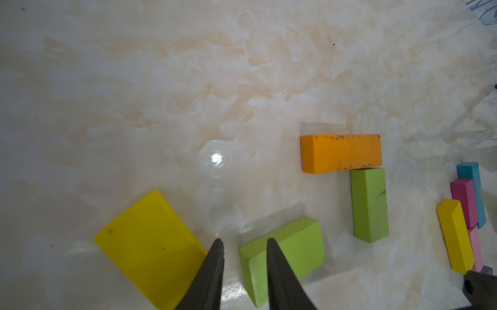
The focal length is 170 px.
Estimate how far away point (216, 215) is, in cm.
11.1
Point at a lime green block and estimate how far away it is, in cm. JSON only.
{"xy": [299, 238], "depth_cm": 11.9}
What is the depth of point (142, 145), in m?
0.10
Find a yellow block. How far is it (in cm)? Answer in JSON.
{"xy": [147, 241], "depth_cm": 8.3}
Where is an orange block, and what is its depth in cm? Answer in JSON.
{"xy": [332, 153], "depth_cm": 13.7}
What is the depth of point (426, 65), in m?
0.24
